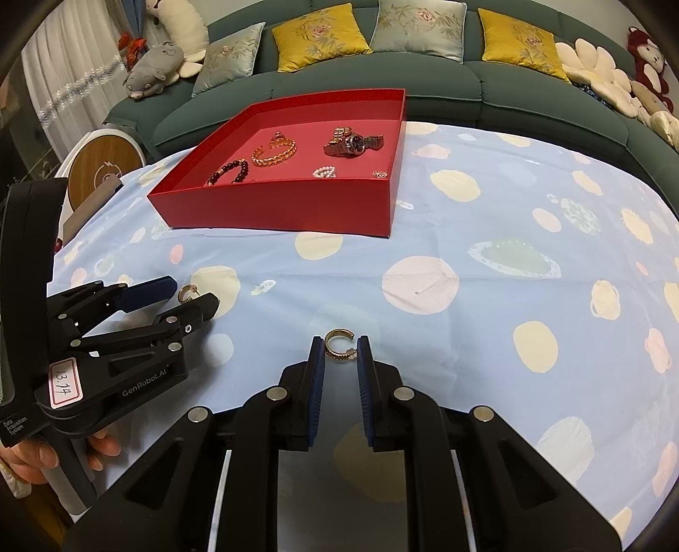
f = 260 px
How big is the depth gap between the spot at pixel column 152, row 300 and the spot at pixel column 138, row 421?
A. 7 cm B. 10 cm C. 5 cm
=> C
Which of the two, the cloth at column 509, row 254 or the spot at pixel column 440, row 170, is further from the camera?
A. the cloth at column 509, row 254 B. the spot at pixel column 440, row 170
=> B
What depth would a depth sensor at the camera report for the spot at pixel column 404, row 235?
A. 18 cm B. 9 cm C. 35 cm
=> A
Estimate how far from the lens the spot at pixel column 548, row 255 is.
A. 9 cm B. 15 cm
=> B
